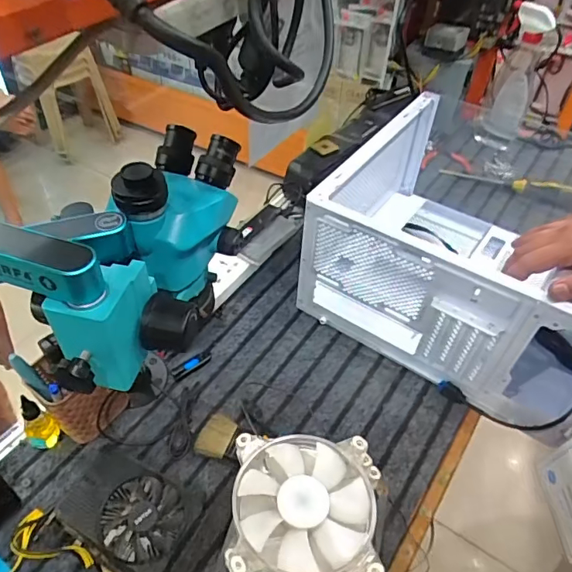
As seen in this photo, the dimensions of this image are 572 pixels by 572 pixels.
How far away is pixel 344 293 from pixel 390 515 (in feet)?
0.939

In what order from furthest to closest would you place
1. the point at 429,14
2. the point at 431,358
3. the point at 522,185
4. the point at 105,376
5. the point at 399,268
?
the point at 429,14 > the point at 522,185 > the point at 431,358 > the point at 399,268 > the point at 105,376

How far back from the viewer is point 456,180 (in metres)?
1.041

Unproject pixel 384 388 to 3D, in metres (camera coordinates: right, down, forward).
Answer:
(0.134, 0.143, 0.686)

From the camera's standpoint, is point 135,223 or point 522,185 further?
point 522,185

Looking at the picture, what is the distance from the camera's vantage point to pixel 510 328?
56.4cm

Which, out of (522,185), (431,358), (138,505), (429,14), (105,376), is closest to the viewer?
(105,376)

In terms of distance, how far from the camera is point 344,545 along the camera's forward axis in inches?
15.54

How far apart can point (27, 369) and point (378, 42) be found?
65.77 inches

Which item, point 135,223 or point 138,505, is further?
point 138,505

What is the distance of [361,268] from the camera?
64.6cm

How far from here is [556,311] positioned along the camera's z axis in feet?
1.726

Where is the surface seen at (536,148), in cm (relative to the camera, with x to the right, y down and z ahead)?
(53.6, -29.3, 111.9)

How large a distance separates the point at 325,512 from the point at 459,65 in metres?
0.987

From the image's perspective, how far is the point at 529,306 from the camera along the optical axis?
1.753 feet

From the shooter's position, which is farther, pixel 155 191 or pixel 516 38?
pixel 516 38

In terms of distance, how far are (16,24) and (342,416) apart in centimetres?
56.1

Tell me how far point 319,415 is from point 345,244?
0.228 meters

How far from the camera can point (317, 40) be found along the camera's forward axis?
0.827 meters

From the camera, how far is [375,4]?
1.704 metres

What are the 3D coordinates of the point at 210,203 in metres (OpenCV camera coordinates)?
(-0.077, -0.082, 0.489)

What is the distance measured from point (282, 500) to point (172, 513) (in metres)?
0.186

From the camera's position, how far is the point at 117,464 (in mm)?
548
